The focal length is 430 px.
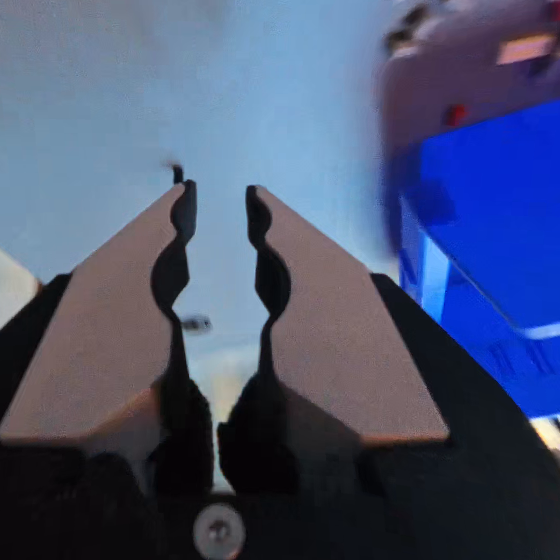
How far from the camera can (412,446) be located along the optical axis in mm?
69

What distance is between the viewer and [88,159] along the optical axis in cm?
18.3

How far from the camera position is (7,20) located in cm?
12.3

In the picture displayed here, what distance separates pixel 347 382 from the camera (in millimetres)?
76

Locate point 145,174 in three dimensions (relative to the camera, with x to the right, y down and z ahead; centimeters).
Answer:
(-6.6, -5.2, 19.8)

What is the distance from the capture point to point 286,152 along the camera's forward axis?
20.3 cm

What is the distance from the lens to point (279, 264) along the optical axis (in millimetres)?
99

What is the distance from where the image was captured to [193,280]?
0.296 meters

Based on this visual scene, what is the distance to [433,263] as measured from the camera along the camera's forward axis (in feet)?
0.712

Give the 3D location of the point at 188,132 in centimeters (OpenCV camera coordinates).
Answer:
(-4.1, -6.6, 18.0)

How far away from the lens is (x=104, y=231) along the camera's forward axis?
9.10 inches

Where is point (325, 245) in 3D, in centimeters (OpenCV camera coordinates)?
(1.0, -0.9, 10.6)

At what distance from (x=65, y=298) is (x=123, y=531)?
0.049 m
